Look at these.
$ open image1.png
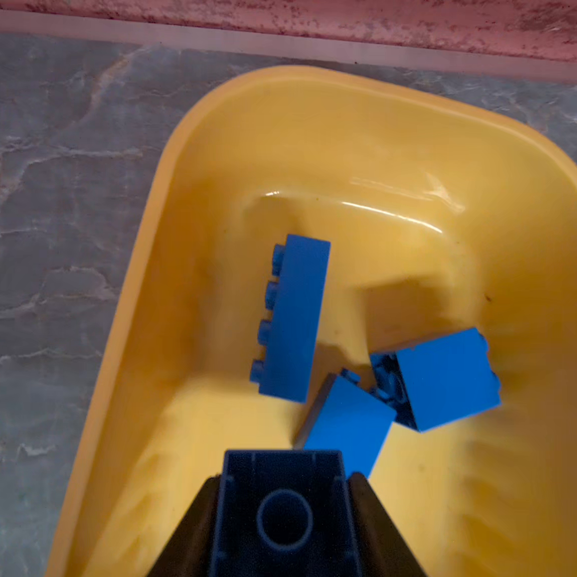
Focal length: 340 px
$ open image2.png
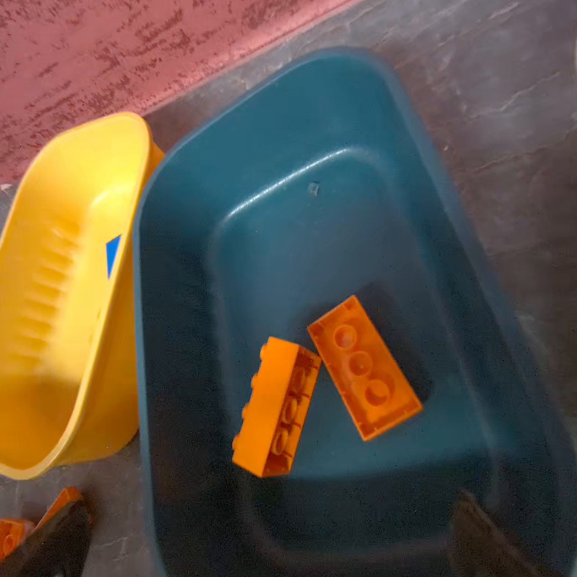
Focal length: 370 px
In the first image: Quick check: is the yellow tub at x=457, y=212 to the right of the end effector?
Yes.

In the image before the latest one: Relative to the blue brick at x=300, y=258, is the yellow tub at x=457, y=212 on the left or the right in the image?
Right.

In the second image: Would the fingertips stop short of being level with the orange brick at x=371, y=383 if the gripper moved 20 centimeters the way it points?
No.

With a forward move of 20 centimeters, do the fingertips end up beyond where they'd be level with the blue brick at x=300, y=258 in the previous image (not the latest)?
Yes.

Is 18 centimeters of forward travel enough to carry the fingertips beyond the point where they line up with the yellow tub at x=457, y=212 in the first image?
Yes.

